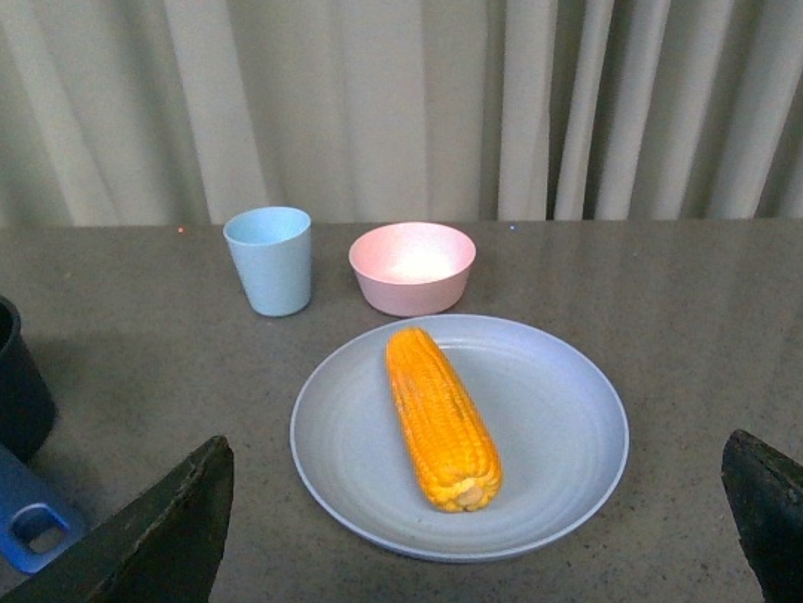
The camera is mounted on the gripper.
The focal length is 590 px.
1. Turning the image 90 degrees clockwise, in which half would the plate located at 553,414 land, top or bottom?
Bottom.
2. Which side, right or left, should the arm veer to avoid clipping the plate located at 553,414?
Left.
